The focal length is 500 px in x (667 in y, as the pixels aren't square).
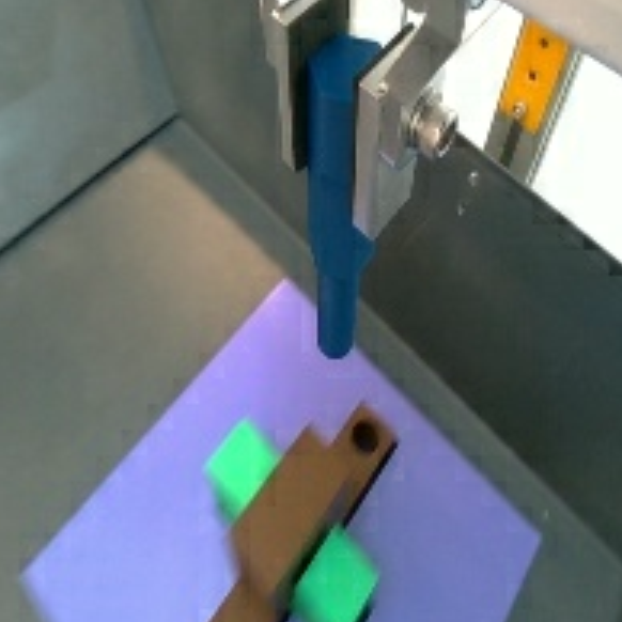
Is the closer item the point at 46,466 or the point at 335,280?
the point at 335,280

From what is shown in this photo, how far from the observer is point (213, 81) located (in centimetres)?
49.4

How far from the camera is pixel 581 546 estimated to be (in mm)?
380

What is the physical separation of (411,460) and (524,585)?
0.115 meters

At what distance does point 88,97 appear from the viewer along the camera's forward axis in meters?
0.507

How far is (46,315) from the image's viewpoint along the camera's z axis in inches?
17.56

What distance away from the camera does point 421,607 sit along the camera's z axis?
12.14 inches

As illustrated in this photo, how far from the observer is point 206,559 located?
31.6cm

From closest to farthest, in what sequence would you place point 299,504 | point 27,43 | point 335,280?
point 335,280, point 299,504, point 27,43

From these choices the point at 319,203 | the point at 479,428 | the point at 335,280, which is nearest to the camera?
the point at 319,203

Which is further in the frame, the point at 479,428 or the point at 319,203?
the point at 479,428

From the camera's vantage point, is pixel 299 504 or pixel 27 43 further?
pixel 27 43

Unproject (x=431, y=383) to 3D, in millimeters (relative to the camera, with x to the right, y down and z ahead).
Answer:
(104, 46, 433)

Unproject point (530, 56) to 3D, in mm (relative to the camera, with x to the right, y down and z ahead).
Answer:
(151, -131, 333)

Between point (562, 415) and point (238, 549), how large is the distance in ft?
0.838

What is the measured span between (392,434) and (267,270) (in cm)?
18.7

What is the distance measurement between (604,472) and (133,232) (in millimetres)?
432

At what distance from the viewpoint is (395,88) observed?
0.113m

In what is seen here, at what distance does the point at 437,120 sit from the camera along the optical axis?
0.110 metres

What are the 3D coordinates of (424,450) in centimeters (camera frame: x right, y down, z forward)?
(7.9, 7.2, 35.0)

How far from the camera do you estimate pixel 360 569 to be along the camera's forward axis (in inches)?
10.42

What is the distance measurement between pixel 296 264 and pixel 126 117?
225mm

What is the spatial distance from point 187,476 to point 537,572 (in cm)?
25.8
